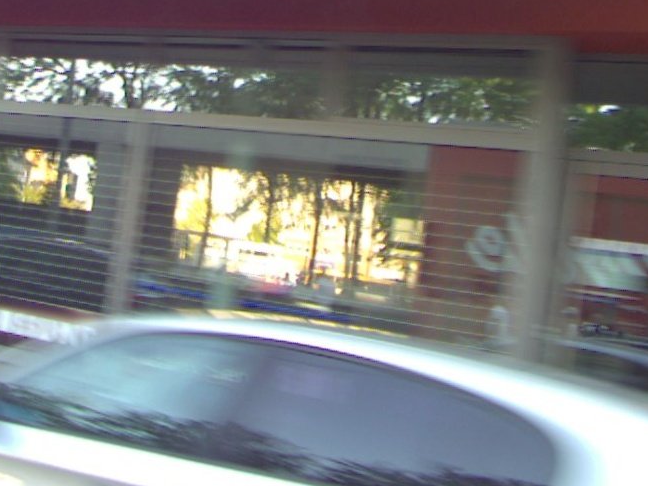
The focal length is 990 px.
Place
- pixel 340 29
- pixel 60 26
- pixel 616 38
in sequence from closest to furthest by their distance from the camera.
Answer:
1. pixel 616 38
2. pixel 340 29
3. pixel 60 26

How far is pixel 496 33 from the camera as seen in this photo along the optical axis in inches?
287

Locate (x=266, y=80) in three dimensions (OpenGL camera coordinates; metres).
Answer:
(-0.51, 1.32, -8.39)

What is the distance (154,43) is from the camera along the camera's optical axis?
8.19m

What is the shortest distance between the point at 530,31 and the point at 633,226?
5638 mm

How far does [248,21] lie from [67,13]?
173 centimetres

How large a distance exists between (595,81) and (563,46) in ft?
6.44

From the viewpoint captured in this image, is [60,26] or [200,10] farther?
[60,26]

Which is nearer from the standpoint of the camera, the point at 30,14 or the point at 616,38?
the point at 616,38

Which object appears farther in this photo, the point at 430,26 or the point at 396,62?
the point at 396,62

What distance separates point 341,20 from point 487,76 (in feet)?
5.23

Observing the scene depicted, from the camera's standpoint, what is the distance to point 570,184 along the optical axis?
750 cm

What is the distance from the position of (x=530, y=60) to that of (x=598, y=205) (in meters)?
4.49

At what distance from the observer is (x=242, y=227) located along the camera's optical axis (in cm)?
810

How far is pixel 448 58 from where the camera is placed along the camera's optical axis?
8.37m

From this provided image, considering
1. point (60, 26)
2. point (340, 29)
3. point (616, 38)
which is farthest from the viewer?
point (60, 26)

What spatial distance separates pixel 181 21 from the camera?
7963mm

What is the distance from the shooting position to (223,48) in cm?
884

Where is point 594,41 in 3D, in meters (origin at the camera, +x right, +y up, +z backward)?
(1.79, 1.33, -7.21)

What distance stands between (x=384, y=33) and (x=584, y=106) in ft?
8.89

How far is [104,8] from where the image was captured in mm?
8229

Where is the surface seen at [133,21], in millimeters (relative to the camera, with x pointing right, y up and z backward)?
(-1600, 1781, -8092)

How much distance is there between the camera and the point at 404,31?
7.47 metres
